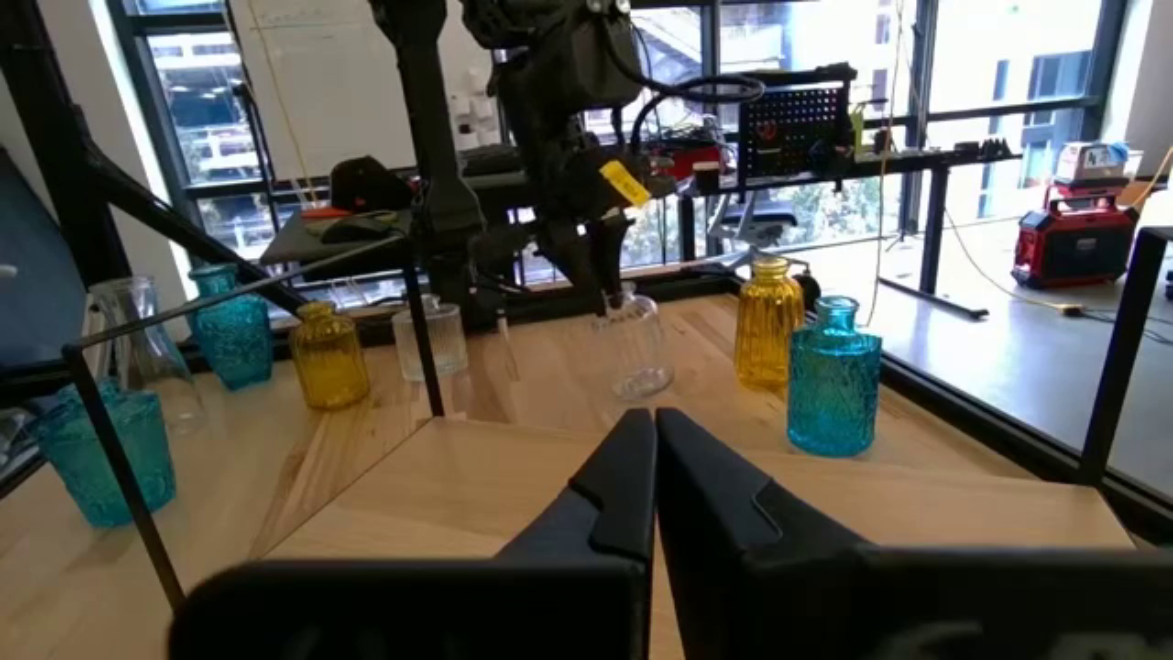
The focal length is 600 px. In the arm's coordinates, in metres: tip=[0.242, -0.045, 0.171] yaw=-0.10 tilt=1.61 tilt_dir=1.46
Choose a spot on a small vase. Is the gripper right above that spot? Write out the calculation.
Small vase: at (833, 351)
Where the gripper would land: below the picture
Error right in the picture ≈ 0.147 m
Error up in the picture ≈ 0.294 m
Picture right, in the arm's axes = (cos(yaw), sin(yaw)) = (cos(-0.10), sin(-0.10)) = (0.995, -0.100)
Picture up, in the arm's axes = (-sin(yaw), cos(yaw)) = (0.100, 0.995)
Move = error right × picture right + error up × picture up = 0.147 × (0.995, -0.100) + 0.294 × (0.100, 0.995) = (0.176, 0.278) m
Goal = tip + move = (0.242, -0.045) + (0.176, 0.278) = (0.418, 0.233) m
Length of the move = √(0.176² + 0.278²) = 0.329 m
Lined up (within 0.02 m)? 0.329 ≥ 0.02, so no
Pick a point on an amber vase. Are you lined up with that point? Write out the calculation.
Amber vase: at (772, 292)
Where the gripper would land: below the picture
Error right in the picture ≈ 0.139 m
Error up in the picture ≈ 0.418 m
Picture right, in the arm's axes = (cos(yaw), sin(yaw)) = (cos(-0.10), sin(-0.10)) = (0.995, -0.100)
Picture up, in the arm's axes = (-sin(yaw), cos(yaw)) = (0.100, 0.995)
Move = error right × picture right + error up × picture up = 0.139 × (0.995, -0.100) + 0.418 × (0.100, 0.995) = (0.180, 0.402) m
Goal = tip + move = (0.242, -0.045) + (0.180, 0.402) = (0.422, 0.357) m
Length of the move = √(0.180² + 0.402²) = 0.440 m
Lined up (within 0.02 m)? 0.440 ≥ 0.02, so no
